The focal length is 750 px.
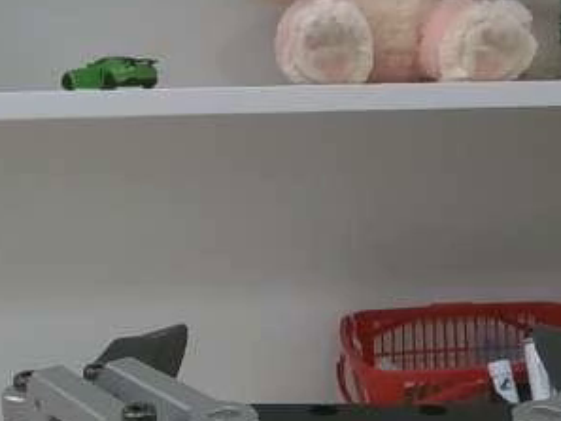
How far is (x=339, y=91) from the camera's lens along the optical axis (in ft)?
1.667

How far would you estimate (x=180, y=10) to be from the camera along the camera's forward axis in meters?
0.729

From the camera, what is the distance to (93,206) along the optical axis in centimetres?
75.8

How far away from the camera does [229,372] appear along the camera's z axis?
789mm

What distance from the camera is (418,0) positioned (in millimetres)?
588

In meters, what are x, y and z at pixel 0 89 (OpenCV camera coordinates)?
(-0.272, -0.119, 0.737)

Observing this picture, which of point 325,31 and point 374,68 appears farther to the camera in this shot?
point 374,68

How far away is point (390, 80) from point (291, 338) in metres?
0.310

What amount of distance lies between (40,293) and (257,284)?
0.218 m

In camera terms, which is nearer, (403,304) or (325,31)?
(325,31)

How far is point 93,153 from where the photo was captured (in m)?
0.750

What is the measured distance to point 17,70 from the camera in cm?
73.4

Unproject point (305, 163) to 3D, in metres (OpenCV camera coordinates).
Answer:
(0.026, -0.048, 0.758)

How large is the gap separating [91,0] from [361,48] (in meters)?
0.325

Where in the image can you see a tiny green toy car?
(112, 70)

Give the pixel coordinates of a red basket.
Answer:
(454, 350)

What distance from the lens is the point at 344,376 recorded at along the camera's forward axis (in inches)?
28.04

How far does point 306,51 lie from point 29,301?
1.373ft

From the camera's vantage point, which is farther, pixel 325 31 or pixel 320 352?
pixel 320 352
